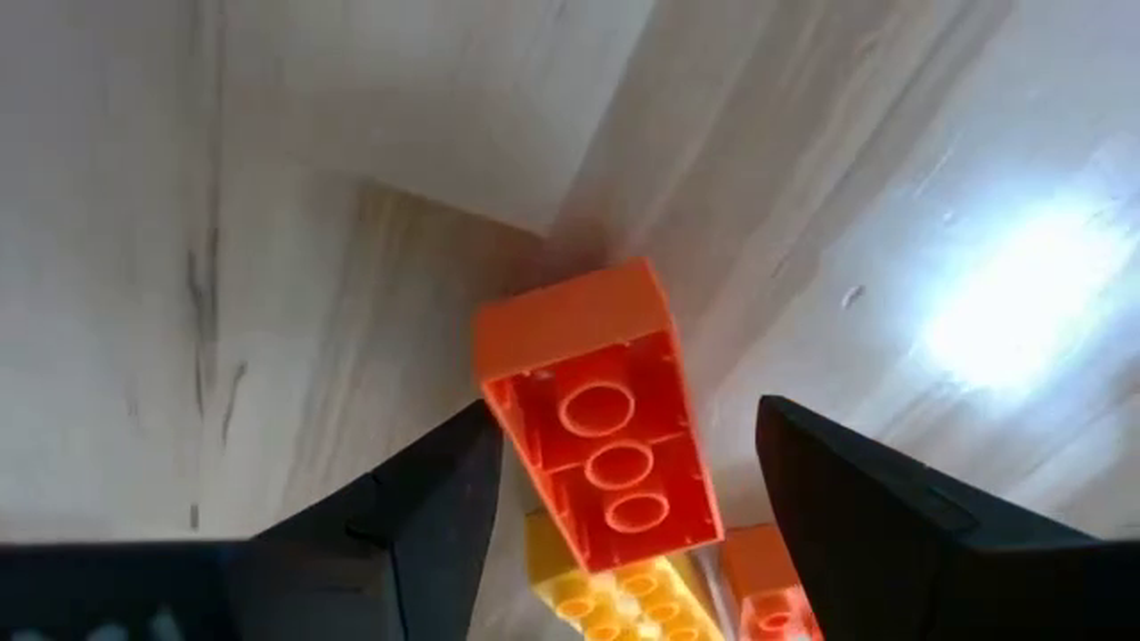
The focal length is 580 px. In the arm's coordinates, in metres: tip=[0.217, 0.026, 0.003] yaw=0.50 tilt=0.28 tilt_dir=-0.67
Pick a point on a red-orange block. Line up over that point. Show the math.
Red-orange block: at (597, 437)
Where the gripper would land: (635, 420)
Gap right in the picture ≈ -0.009 m
Gap up in the picture ≈ 0.006 m (as if seen from straight overhead; perspective puts the point's pixel below the landing spot)
Picture right, in the arm's axes = (cos(yaw), sin(yaw)) = (cos(0.50), sin(0.50)) = (0.878, 0.479)
Picture up, in the arm's axes = (-sin(yaw), cos(yaw)) = (-0.479, 0.878)
Move = gap right · picture right + gap up · picture up = -0.009 · (0.878, 0.479) + 0.006 · (-0.479, 0.878) = (-0.011, 0.001) m
Goal = tip + move = (0.217, 0.026) + (-0.011, 0.001) = (0.206, 0.027) m
Length of the move = √((-0.011)² + 0.001²) = 0.011 m
Already lined up (within 0.02 m)? 0.011 < 0.02, so yes
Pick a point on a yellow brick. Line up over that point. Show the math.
Yellow brick: at (615, 597)
Where the gripper would land: (635, 420)
Gap right in the picture ≈ -0.002 m
Gap up in the picture ≈ -0.059 m
Picture right, in the arm's axes = (cos(yaw), sin(yaw)) = (cos(0.50), sin(0.50)) = (0.878, 0.479)
Picture up, in the arm's axes = (-sin(yaw), cos(yaw)) = (-0.479, 0.878)
Move = gap right · picture right + gap up · picture up = -0.002 · (0.878, 0.479) + (-0.059) · (-0.479, 0.878) = (0.027, -0.053) m
Goal = tip + move = (0.217, 0.026) + (0.027, -0.053) = (0.244, -0.027) m
Length of the move = √(0.027² + (-0.053)²) = 0.059 m
Already lined up (within 0.02 m)? 0.059 ≥ 0.02, so no
